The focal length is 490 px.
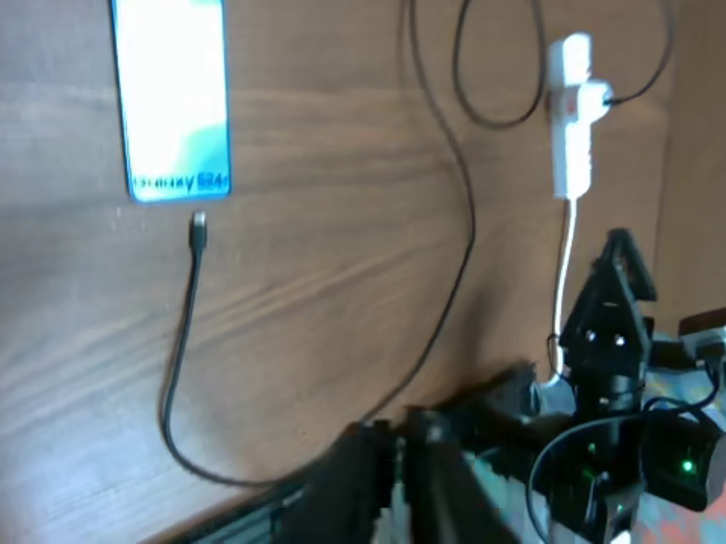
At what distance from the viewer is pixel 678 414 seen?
16.85 inches

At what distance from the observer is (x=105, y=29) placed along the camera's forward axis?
1.083 ft

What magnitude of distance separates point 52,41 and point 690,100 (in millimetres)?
946

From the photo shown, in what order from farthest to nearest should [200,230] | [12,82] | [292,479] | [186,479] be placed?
[292,479] > [186,479] > [200,230] > [12,82]

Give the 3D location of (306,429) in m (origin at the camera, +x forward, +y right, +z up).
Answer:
(0.497, -0.057, -0.159)

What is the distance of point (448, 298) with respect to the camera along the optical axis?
1.935ft

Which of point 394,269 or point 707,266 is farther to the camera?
point 707,266

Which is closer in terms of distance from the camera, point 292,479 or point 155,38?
point 155,38

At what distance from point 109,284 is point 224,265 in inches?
3.41

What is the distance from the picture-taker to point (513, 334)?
0.688 meters

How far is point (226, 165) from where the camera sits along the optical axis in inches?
15.50

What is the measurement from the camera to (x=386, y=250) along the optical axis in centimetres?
51.6

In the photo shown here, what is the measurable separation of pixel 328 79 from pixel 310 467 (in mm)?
382

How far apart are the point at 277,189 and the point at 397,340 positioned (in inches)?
8.77

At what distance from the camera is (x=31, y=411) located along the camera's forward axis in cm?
34.7

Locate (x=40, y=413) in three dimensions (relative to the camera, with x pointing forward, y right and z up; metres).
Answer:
(0.350, -0.227, -0.099)

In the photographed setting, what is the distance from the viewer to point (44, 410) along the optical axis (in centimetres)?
35.1

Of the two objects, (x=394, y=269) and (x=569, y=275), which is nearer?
(x=394, y=269)

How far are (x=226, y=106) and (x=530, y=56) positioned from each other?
15.87 inches

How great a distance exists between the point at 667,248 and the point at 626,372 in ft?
2.133

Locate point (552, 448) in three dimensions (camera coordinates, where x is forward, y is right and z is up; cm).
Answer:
(48.4, 19.1, -17.7)

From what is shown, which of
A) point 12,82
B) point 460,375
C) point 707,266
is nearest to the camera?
point 12,82

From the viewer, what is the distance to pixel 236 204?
40.8 cm
